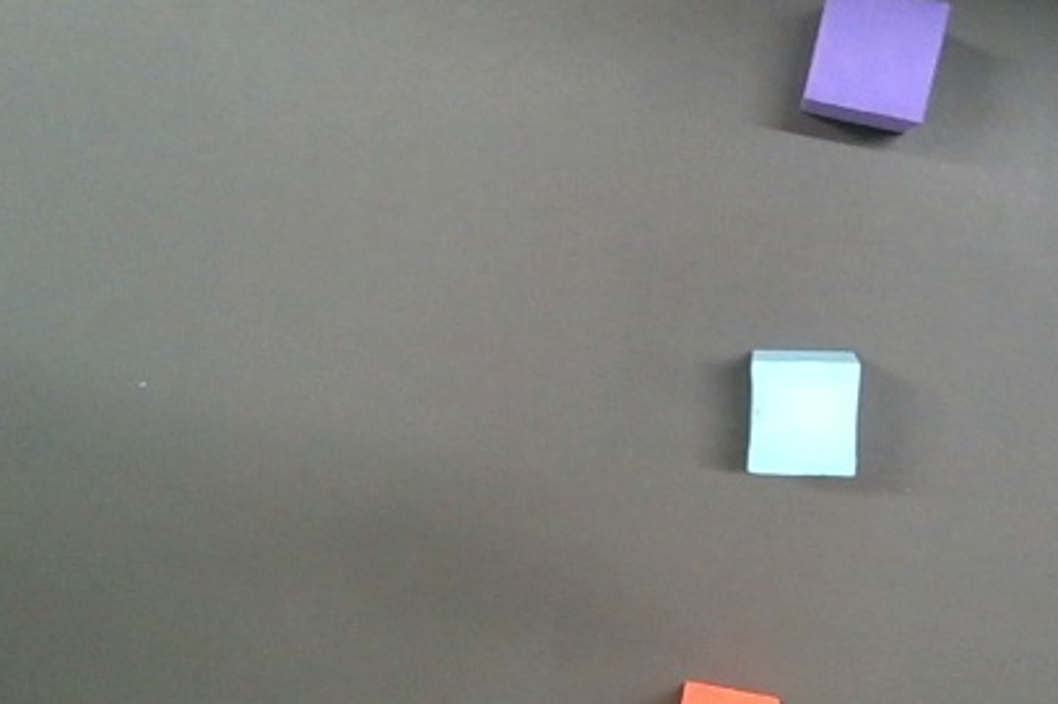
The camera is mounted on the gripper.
For the sky-blue cube at [804, 390], the width is 5.6 cm.
The sky-blue cube at [804, 390] and the purple block at [874, 61] are 17.5 cm apart.
